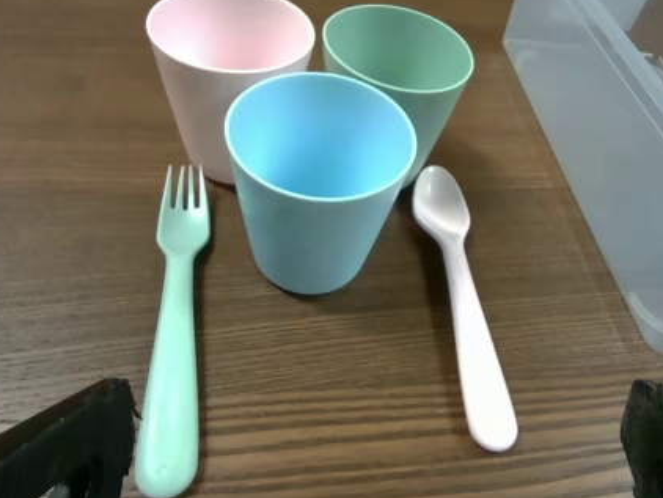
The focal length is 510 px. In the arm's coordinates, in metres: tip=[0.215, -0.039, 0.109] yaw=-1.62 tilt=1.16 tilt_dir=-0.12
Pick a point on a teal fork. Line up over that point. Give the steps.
Teal fork: pixel (168, 432)
Where the gripper would land: below the picture
Offset right in the picture ~ -0.061 m
Offset up in the picture ~ 0.028 m
Picture right, in the arm's axes = (cos(yaw), sin(yaw)) = (cos(-1.62), sin(-1.62)) = (-0.049, -0.999)
Picture up, in the arm's axes = (-sin(yaw), cos(yaw)) = (0.999, -0.049)
Move = offset right * picture right + offset up * picture up = -0.061 * (-0.049, -0.999) + 0.028 * (0.999, -0.049) = (0.031, 0.060) m
Target = tip + move = (0.215, -0.039) + (0.031, 0.060) = (0.246, 0.021) m
Length of the move = sqrt(0.031**2 + 0.060**2) = 0.068 m
Already lined up (within 0.02 m)? 0.068 >= 0.02, so no
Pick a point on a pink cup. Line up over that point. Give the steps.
Pink cup: pixel (231, 35)
Where the gripper would land: below the picture
Offset right in the picture ~ -0.072 m
Offset up in the picture ~ 0.220 m
Picture right, in the arm's axes = (cos(yaw), sin(yaw)) = (cos(-1.62), sin(-1.62)) = (-0.049, -0.999)
Picture up, in the arm's axes = (-sin(yaw), cos(yaw)) = (0.999, -0.049)
Move = offset right * picture right + offset up * picture up = -0.072 * (-0.049, -0.999) + 0.220 * (0.999, -0.049) = (0.223, 0.061) m
Target = tip + move = (0.215, -0.039) + (0.223, 0.061) = (0.438, 0.022) m
Length of the move = sqrt(0.223**2 + 0.061**2) = 0.231 m
Already lined up (within 0.02 m)? 0.231 >= 0.02, so no
